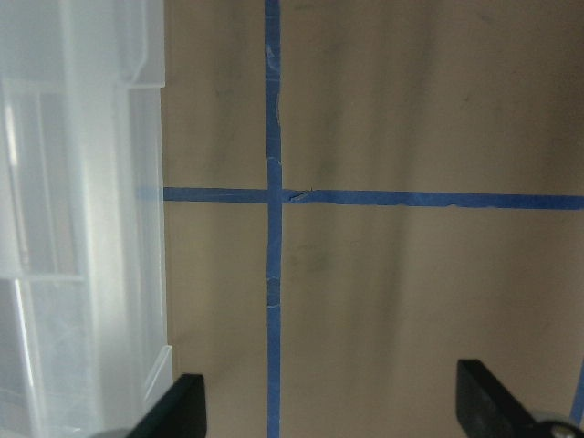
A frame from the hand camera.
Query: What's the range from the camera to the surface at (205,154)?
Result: 28.9 centimeters
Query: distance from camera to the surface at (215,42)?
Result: 27.0 centimeters
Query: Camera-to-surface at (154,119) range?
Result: 28.2 centimeters
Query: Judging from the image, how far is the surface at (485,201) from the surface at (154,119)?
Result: 23.0 centimeters
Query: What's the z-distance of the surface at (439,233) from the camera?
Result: 29.7 centimeters
